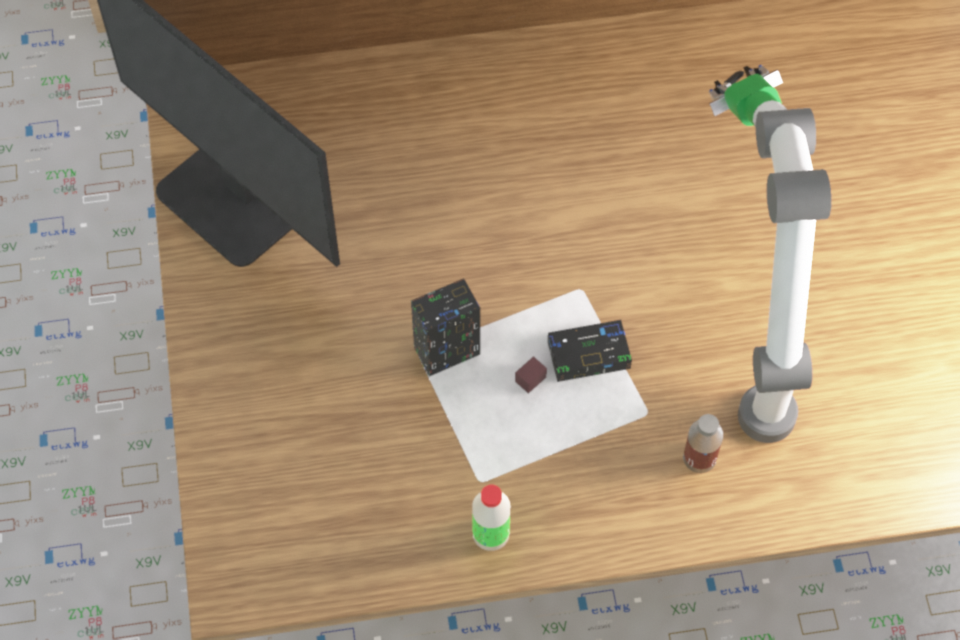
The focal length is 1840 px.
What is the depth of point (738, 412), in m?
2.804
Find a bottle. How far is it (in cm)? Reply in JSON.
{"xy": [703, 444], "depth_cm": 269.2}
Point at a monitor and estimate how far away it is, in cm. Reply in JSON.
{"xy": [234, 139], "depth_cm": 278.5}
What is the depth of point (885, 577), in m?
3.478
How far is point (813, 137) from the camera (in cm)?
260.9
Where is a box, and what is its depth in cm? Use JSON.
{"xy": [589, 350], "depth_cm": 283.3}
